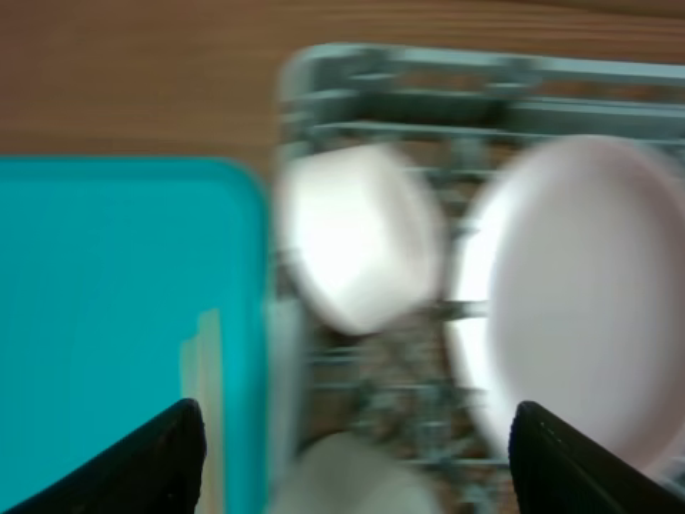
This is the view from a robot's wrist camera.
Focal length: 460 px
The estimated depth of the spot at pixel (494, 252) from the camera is 30.4 cm.
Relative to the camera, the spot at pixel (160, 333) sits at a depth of 35.1 cm.
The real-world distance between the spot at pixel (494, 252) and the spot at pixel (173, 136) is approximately 27.1 cm.
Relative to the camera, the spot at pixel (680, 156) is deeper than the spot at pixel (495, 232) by 5.8 cm.
